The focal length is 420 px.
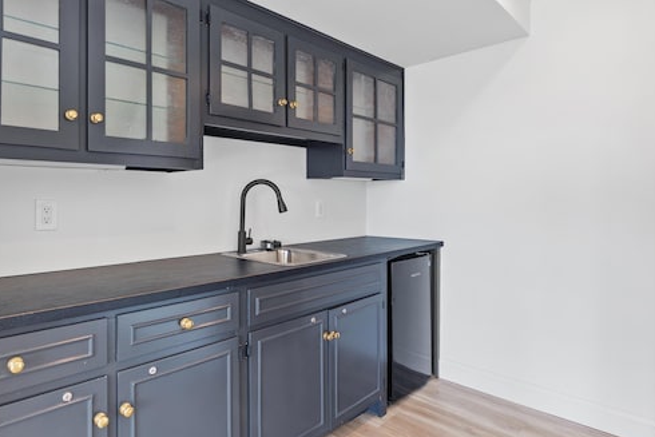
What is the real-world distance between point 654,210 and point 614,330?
654 mm

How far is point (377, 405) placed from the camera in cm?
241

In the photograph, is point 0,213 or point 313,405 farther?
point 313,405

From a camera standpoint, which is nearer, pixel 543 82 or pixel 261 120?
pixel 261 120

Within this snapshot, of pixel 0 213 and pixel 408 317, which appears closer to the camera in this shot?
pixel 0 213

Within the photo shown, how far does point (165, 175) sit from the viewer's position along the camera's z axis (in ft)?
6.42

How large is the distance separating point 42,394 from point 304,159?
1966 millimetres

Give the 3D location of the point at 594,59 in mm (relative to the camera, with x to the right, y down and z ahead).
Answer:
(1425, -861, 2355)

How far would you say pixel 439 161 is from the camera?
2965 millimetres

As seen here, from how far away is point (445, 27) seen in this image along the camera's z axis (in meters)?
2.39

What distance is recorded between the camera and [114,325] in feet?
4.03

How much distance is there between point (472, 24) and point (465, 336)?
1926 mm

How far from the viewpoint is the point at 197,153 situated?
1713 mm

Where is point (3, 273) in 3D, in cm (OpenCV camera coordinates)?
(-119, 20, 145)

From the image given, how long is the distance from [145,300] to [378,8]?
1.79 meters

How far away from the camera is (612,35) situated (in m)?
2.30

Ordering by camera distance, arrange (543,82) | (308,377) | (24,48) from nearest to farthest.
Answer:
(24,48), (308,377), (543,82)

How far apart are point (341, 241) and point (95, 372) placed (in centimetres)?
193

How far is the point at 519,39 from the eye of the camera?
2.58 meters

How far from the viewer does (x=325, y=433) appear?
204cm

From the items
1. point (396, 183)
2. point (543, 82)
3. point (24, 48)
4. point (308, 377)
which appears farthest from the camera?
point (396, 183)

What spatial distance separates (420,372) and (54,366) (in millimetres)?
2224

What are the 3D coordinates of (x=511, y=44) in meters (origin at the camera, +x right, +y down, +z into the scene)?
(1.11, -1.06, 2.62)
